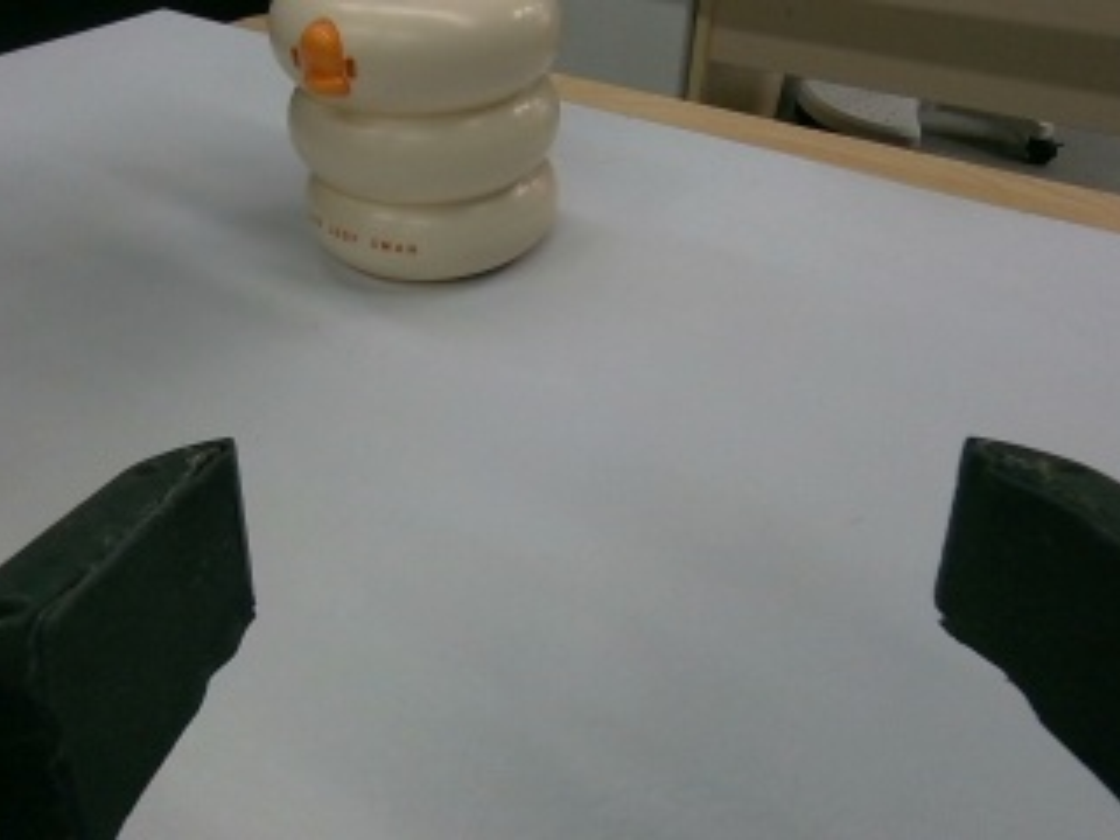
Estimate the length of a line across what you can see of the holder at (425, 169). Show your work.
True size ≈ 9.4 cm
Edge pixels: (292, 141), (551, 141)
Apparent size = 551 - 292 = 259 px
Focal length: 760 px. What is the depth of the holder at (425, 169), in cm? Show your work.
Distance from the camera = focal length · true size / apparent size = 760 · 9.4 / 259 = 27.6 cm
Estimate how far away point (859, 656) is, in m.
0.181
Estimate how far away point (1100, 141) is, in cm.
181.5
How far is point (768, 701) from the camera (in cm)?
17.3
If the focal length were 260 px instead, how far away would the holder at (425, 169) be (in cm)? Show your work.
Distance from the camera = focal length · true size / apparent size = 260 · 9.4 / 259 = 9.4 cm
